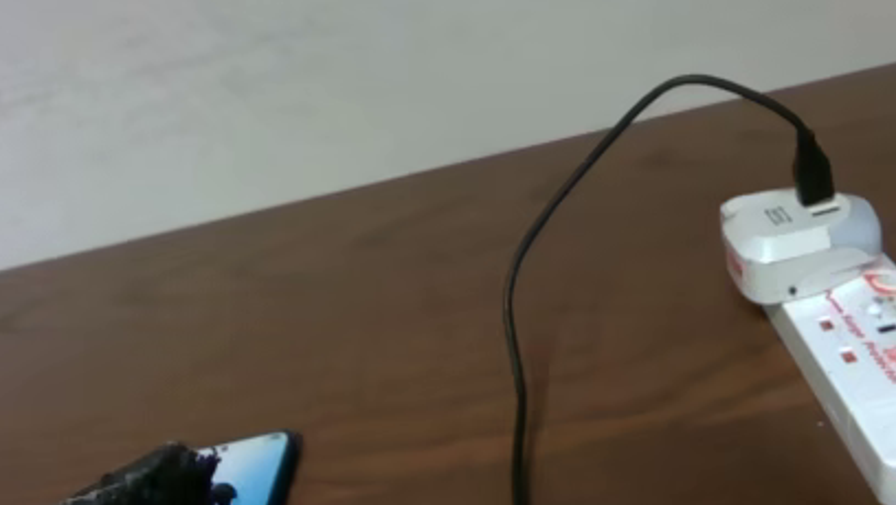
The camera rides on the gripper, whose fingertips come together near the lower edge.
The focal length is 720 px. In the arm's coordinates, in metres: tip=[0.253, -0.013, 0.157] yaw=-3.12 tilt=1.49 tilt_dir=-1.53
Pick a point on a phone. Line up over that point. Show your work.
Phone: pixel (253, 459)
Spot straight below the gripper: below the picture
Error right in the picture ~ -0.181 m
Error up in the picture ~ 0.187 m
Picture right, in the arm's axes = (cos(yaw), sin(yaw)) = (cos(-3.12), sin(-3.12)) = (-1.000, -0.022)
Picture up, in the arm's axes = (-sin(yaw), cos(yaw)) = (0.022, -1.000)
Move = error right * picture right + error up * picture up = -0.181 * (-1.000, -0.022) + 0.187 * (0.022, -1.000) = (0.185, -0.183) m
New position = tip + move = (0.253, -0.013) + (0.185, -0.183) = (0.438, -0.196) m
Length of the move = sqrt(0.185**2 + (-0.183)**2) = 0.260 m
Lined up before moving (within 0.02 m)? 0.260 >= 0.02, so no
